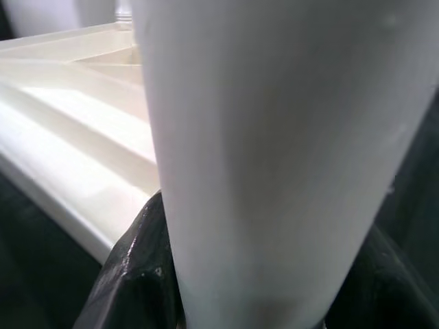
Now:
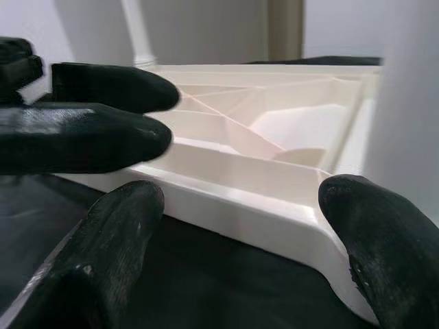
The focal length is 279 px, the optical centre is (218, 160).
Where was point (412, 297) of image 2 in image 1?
on the gripper
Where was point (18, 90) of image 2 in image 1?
out of view
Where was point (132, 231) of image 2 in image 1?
on the gripper
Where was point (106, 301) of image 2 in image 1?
on the gripper
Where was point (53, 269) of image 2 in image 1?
on the gripper
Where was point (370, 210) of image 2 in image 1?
on the gripper
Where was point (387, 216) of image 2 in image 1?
on the gripper
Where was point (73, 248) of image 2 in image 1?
on the gripper
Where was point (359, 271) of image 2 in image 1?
on the gripper
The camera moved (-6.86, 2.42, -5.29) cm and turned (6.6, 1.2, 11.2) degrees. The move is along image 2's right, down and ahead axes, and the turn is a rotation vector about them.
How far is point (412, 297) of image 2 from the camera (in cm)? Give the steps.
Match in image 1: it moves with the camera, so can't triangulate
Depth ≈ 5.8 cm
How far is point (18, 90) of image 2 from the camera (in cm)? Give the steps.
Match in image 1: out of view, so can't triangulate
Depth ≈ 12.0 cm
